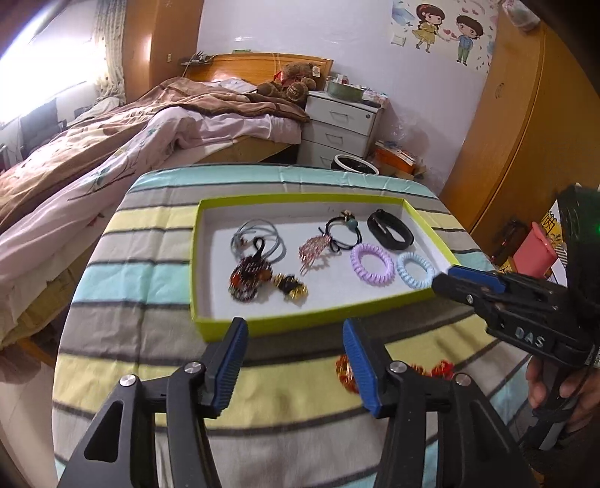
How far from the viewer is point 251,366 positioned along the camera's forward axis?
15.4cm

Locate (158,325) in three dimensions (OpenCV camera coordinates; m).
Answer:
(-0.112, 0.050, 0.156)

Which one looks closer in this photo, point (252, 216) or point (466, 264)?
point (252, 216)

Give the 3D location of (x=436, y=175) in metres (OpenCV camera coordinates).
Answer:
(1.022, -0.643, 1.386)

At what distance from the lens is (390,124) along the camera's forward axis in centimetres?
127.0

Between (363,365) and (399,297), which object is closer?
(363,365)

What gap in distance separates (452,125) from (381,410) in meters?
1.77

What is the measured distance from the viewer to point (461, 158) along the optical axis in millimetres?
1137

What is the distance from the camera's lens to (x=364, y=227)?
0.29 m

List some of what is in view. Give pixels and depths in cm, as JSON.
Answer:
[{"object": "smooth card tray", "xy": [195, 262], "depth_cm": 18.0}, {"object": "bench", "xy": [149, 270], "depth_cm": 18.9}]

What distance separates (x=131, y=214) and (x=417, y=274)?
36.8cm

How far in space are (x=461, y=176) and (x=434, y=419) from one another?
143.9 centimetres

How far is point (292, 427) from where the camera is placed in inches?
5.03

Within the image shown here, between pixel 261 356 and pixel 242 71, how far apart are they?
6.879ft

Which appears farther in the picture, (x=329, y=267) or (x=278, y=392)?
(x=329, y=267)

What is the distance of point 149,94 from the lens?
1.25m

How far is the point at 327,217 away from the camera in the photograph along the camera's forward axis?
0.29 metres

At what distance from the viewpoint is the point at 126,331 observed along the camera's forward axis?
0.14 metres
